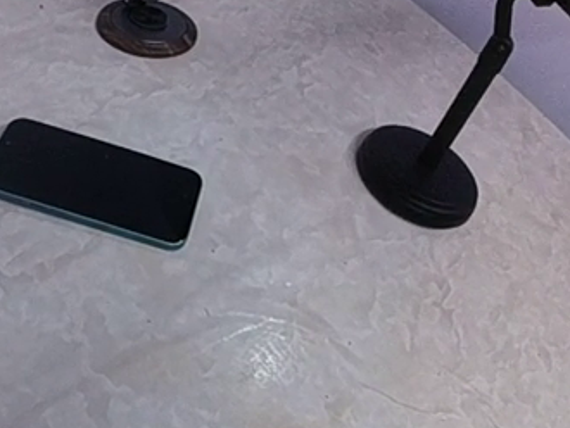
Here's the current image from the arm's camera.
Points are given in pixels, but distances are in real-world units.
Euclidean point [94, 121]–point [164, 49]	11.5 cm
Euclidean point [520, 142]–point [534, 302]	23.1 cm
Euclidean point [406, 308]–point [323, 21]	37.0 cm
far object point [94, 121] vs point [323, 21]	point [323, 21]
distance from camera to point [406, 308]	43.0 cm
